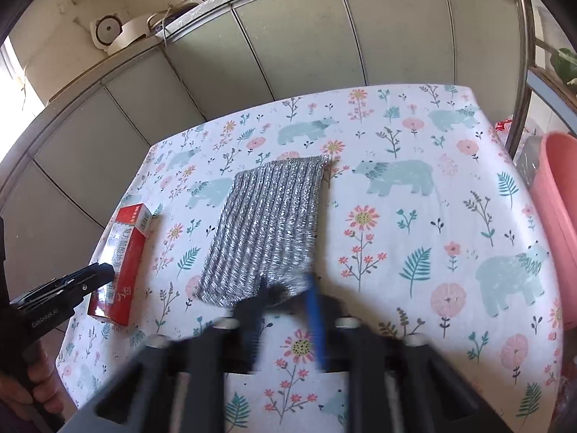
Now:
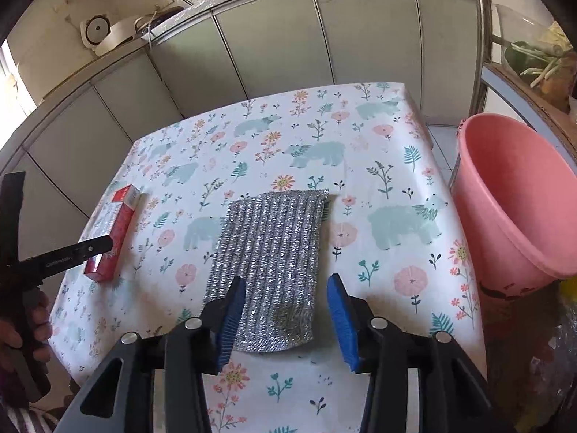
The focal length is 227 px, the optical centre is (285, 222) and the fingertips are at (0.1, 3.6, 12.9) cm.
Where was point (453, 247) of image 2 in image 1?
[553, 308]
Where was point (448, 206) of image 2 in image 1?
[549, 256]
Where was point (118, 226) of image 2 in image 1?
[129, 258]
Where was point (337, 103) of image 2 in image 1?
[404, 108]
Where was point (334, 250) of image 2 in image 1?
[442, 321]
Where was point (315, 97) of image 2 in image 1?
[376, 98]
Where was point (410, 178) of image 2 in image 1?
[509, 216]
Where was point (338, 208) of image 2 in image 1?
[441, 261]
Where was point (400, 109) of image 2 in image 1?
[480, 122]
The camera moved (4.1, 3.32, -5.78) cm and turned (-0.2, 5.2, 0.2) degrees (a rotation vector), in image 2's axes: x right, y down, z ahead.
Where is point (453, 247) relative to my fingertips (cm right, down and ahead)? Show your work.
Match in image 1: (553, 308)
Lens distortion: too large to triangulate
Depth by eye ≈ 12.0 cm
Right of the camera ≈ 11.3 cm
Down from the camera ≈ 1.6 cm
From the fingertips = (right, down, depth) - fingertips = (11.3, 1.6, 12.0) - (0.1, 3.6, 12.9) = (11.2, -2.0, -0.9) cm
Between the fingers? no
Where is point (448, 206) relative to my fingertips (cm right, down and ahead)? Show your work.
Match in image 1: (549, 256)
Lens distortion: too large to triangulate
Depth by eye ≈ 13.6 cm
Right of the camera ≈ 12.1 cm
Down from the camera ≈ -1.2 cm
From the fingertips = (right, down, depth) - fingertips = (12.1, -1.2, 13.6) - (0.1, 3.6, 12.9) = (12.0, -4.8, 0.7) cm
Between the fingers? no
